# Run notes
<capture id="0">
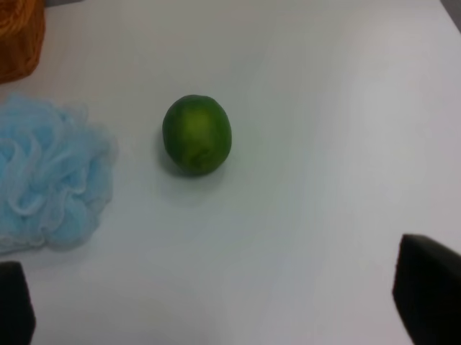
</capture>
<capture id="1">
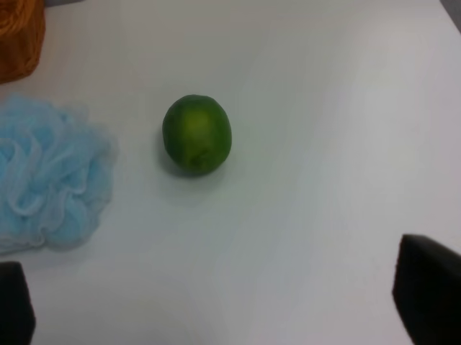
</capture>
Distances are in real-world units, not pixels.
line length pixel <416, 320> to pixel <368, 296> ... 2.0 cm
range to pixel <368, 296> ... 10.8 cm
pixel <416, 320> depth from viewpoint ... 8.8 cm
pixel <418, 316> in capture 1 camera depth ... 8.8 cm
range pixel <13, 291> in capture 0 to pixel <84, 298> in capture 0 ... 21.5 cm
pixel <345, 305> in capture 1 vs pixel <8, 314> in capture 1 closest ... Pixel <8, 314> in capture 1
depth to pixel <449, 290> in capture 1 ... 8.7 cm
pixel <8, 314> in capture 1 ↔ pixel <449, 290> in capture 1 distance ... 8.8 cm
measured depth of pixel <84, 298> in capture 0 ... 29.7 cm
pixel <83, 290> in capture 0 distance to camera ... 29.9 cm
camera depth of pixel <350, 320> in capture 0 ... 29.8 cm
